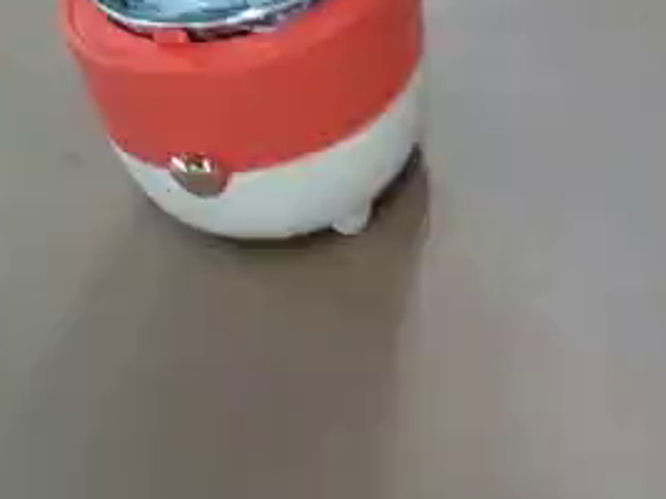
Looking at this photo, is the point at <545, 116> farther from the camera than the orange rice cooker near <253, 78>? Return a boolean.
True
